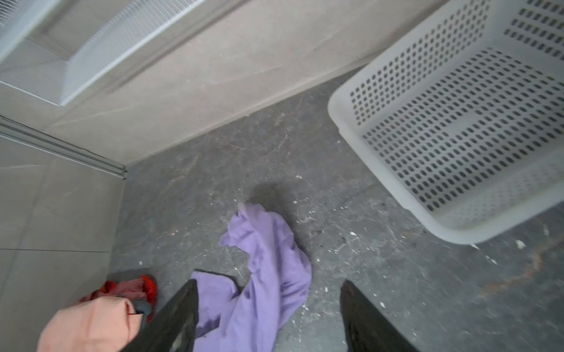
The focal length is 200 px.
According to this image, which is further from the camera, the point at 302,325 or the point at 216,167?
the point at 216,167

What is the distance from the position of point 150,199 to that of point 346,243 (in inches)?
22.66

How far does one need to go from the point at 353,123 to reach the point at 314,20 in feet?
0.681

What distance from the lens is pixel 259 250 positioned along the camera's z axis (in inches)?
13.81

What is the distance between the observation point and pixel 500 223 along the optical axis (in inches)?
8.25

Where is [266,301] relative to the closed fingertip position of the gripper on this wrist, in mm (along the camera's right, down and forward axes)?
(-6, 159, 259)

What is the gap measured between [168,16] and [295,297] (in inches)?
17.93

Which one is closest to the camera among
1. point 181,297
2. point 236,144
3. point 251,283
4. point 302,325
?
point 181,297

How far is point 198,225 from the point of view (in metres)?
0.504

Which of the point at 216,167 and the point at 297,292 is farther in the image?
the point at 216,167

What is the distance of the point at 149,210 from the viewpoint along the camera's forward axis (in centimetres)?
60.3

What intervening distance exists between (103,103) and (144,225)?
328 mm

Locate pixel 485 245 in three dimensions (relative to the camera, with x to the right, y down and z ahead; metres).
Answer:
(0.304, 0.091, 0.279)

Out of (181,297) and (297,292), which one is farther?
(297,292)

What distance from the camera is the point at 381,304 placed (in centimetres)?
30.6

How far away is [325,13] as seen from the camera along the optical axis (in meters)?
0.385

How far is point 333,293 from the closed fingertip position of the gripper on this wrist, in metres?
0.298

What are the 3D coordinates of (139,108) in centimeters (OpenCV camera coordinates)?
(-35.5, -17.3, 53.9)

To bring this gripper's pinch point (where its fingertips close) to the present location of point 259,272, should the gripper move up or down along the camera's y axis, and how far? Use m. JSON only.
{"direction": "down", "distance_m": 0.110}

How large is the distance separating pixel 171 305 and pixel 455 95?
1.641 feet

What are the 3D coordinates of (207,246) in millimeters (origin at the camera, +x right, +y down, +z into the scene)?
(-149, 156, 473)

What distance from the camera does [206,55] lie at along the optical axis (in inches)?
17.00

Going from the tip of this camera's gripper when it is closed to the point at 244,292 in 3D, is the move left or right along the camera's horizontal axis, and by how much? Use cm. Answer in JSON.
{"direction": "left", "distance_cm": 5.0}

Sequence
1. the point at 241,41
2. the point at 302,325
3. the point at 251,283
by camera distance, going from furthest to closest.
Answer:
the point at 241,41 > the point at 251,283 > the point at 302,325

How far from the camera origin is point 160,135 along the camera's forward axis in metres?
0.642

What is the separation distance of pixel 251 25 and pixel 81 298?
845 millimetres

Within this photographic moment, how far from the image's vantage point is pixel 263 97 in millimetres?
547
